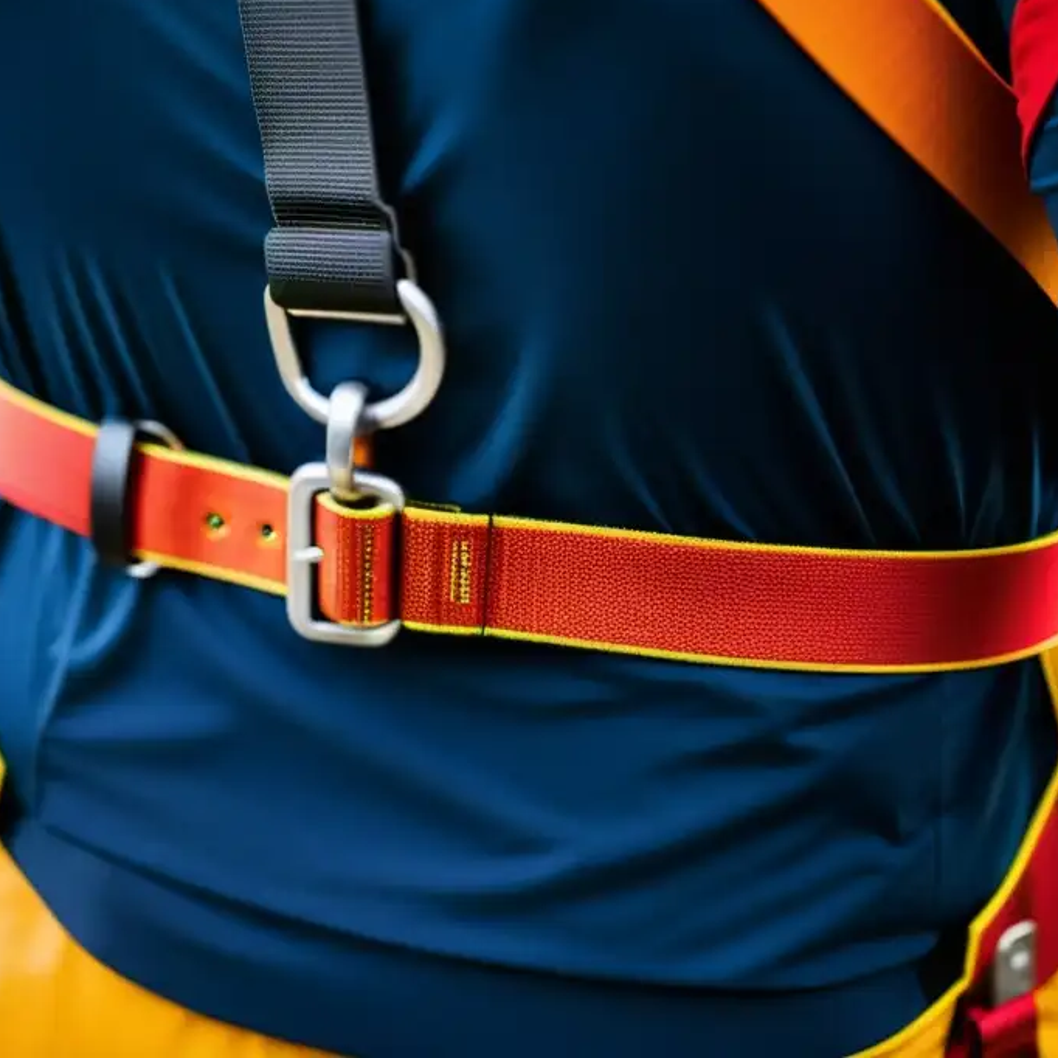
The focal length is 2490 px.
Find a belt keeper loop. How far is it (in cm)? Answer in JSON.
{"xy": [120, 490], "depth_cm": 74.4}
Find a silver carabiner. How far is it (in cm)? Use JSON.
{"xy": [388, 404], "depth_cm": 69.0}
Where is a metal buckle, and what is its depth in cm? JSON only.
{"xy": [301, 518], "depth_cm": 70.9}
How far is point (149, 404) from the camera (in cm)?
75.0
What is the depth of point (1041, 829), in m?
0.77
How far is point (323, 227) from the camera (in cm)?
67.2
